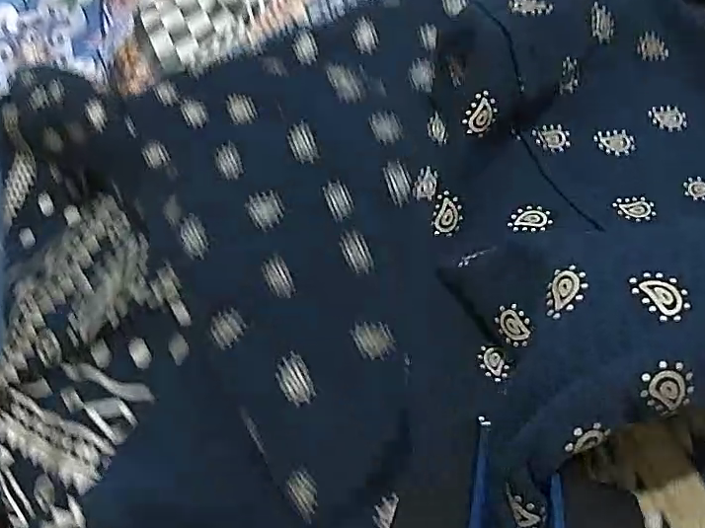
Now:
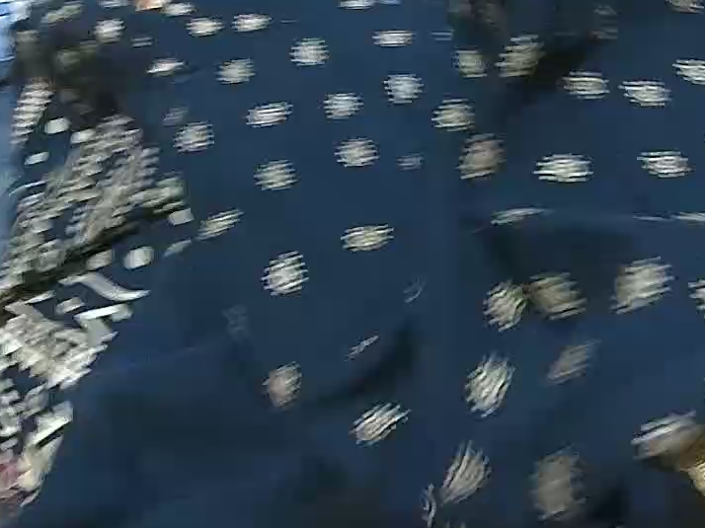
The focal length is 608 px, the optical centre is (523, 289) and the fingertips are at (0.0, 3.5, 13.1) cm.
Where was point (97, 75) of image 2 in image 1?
[85, 157]
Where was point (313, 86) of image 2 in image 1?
[310, 183]
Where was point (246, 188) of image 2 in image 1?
[247, 291]
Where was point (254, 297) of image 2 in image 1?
[261, 403]
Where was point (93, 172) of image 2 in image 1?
[86, 258]
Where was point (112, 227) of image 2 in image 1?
[110, 318]
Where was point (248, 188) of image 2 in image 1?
[249, 291]
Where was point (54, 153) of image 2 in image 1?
[46, 233]
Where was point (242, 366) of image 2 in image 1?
[257, 479]
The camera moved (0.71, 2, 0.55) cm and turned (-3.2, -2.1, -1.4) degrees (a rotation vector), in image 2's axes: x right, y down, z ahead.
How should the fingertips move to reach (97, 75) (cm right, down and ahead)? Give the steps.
Same point in image 1: (85, 157)
Lens distortion: too large to triangulate
Estimated depth ~ 19.8 cm
Right of the camera ~ -18.0 cm
Down from the camera ~ -9.1 cm
Offset = (right, down, depth) - fingertips = (-18.0, -9.1, 19.8) - (0.0, 3.5, 13.1) = (-18.0, -12.6, 6.7) cm
If I closed now, would that point be between the fingertips? no
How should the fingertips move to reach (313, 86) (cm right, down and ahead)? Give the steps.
Same point in image 1: (310, 183)
Lens distortion: too large to triangulate
Estimated depth ~ 18.7 cm
Right of the camera ~ -7.0 cm
Down from the camera ~ -6.8 cm
Offset = (right, down, depth) - fingertips = (-7.0, -6.8, 18.7) - (0.0, 3.5, 13.1) = (-7.0, -10.3, 5.6) cm
If I closed now, would that point be between the fingertips? no
